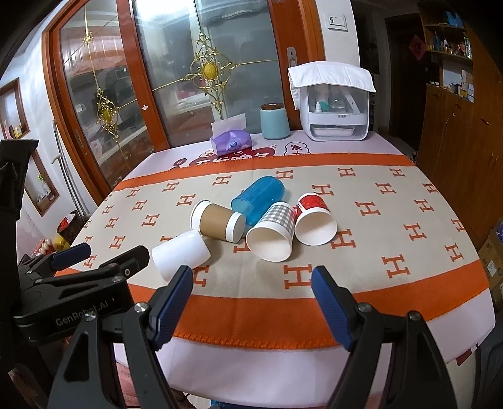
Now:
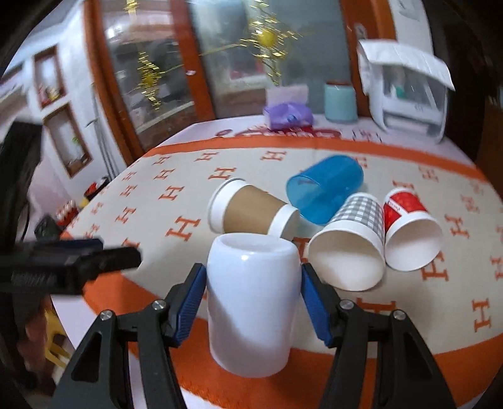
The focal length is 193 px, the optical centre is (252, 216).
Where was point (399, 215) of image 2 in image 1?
[301, 212]
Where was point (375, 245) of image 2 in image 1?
[281, 233]
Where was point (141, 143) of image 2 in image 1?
[103, 175]
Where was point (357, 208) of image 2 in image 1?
[272, 213]
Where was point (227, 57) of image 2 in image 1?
[175, 91]
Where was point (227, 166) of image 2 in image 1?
[188, 194]
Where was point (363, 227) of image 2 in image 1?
[274, 224]
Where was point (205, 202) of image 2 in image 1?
[178, 224]
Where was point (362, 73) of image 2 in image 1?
[293, 92]
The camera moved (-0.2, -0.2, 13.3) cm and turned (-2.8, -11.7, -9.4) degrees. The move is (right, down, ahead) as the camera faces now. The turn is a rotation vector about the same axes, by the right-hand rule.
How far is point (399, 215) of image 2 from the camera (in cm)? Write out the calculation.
Match in image 1: (301, 212)
Lens distortion: too large to triangulate
Depth by eye ~ 14.4 cm
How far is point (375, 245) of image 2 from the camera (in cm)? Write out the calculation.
Match in image 1: (281, 233)
Lens distortion: too large to triangulate
Depth by eye ~ 11.8 cm
